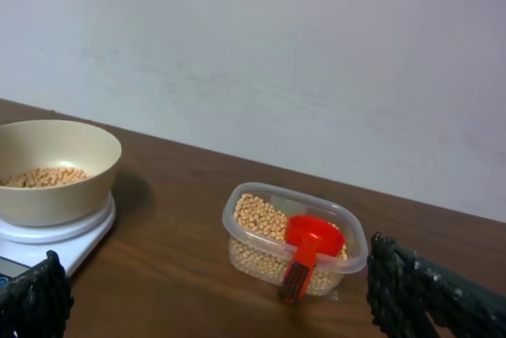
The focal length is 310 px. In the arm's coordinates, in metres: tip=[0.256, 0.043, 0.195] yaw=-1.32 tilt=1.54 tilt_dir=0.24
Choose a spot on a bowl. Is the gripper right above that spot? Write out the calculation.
Bowl: at (14, 148)
Going straight down, the gripper lands: below the image
Offset right in the image ~ -0.229 m
Offset up in the image ~ 0.280 m
Image right, in the arm's axes = (cos(yaw), sin(yaw)) = (cos(-1.32), sin(-1.32)) = (0.248, -0.969)
Image up, in the arm's axes = (-sin(yaw), cos(yaw)) = (0.969, 0.248)
Move = offset right * image right + offset up * image up = -0.229 * (0.248, -0.969) + 0.280 * (0.969, 0.248) = (0.215, 0.291) m
Target = tip + move = (0.256, 0.043) + (0.215, 0.291) = (0.471, 0.334) m
Distance to move = sqrt(0.215**2 + 0.291**2) = 0.362 m
Lined up (within 0.02 m)? 0.362 >= 0.02, so no
